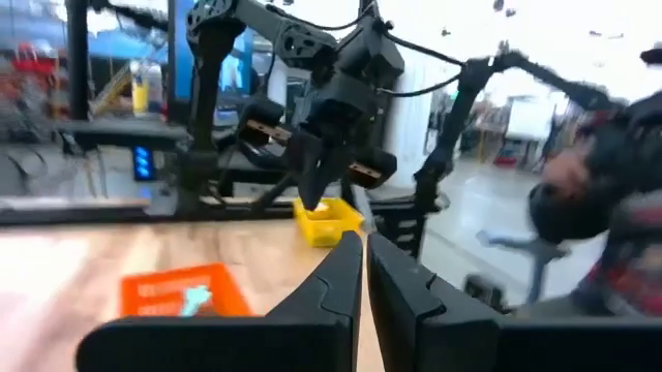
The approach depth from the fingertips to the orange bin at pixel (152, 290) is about 22.5 cm.
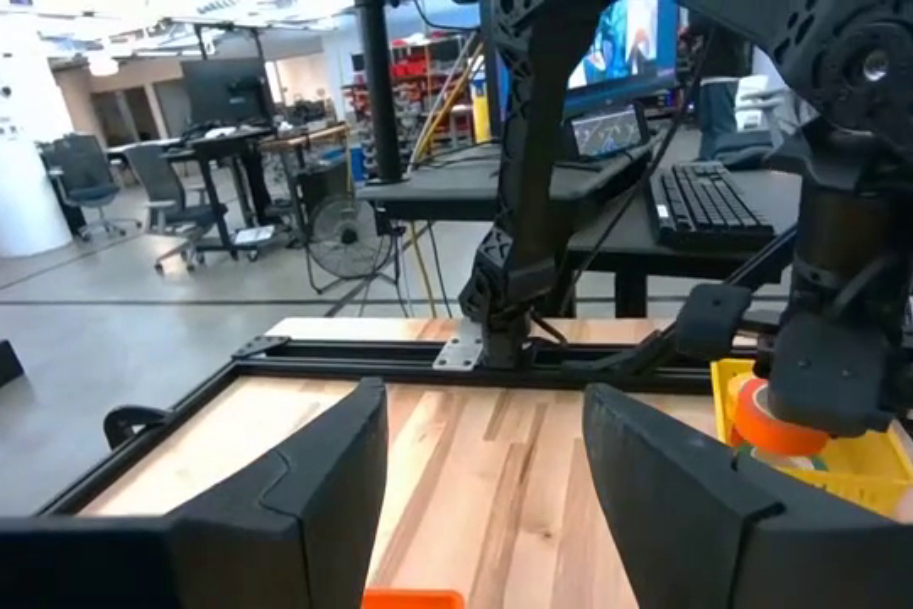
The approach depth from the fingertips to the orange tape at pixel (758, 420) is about 22.3 cm.
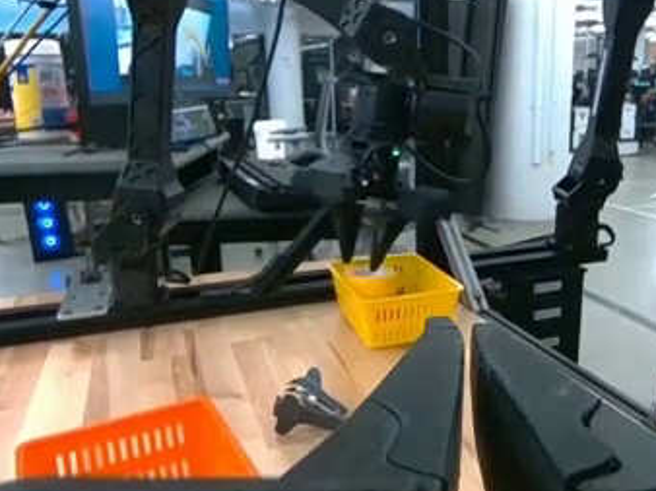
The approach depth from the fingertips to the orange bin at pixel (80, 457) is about 21.4 cm.
